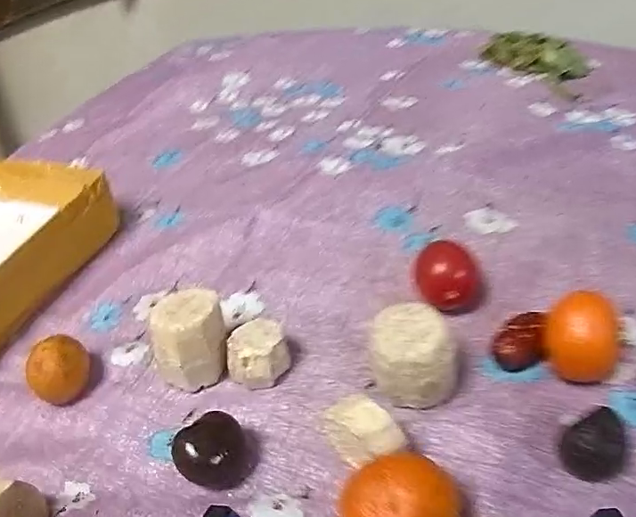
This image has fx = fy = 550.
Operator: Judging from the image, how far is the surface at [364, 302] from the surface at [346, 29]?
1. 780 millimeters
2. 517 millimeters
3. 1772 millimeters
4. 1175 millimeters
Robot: 2
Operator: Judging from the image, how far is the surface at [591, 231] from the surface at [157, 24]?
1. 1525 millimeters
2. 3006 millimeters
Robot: 1
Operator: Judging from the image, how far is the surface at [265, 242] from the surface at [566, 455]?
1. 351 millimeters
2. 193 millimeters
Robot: 2
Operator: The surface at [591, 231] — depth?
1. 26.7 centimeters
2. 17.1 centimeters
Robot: 1
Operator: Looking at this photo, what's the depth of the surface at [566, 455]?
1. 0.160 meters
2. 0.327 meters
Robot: 1
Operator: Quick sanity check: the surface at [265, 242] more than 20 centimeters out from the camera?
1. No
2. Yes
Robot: 2
